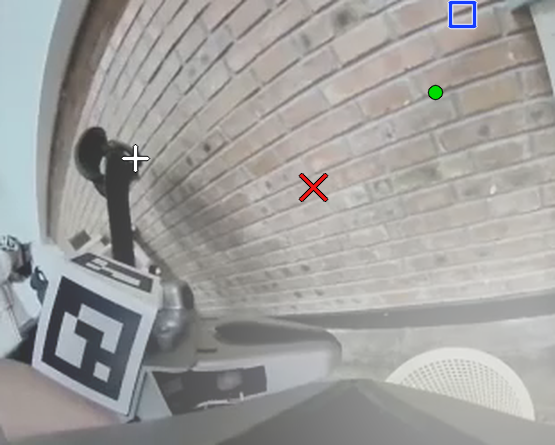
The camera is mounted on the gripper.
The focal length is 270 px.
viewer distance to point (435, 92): 42 cm
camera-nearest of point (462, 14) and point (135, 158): point (462, 14)
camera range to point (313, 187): 68 cm
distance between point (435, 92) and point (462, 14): 14 cm
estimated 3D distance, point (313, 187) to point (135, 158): 56 cm
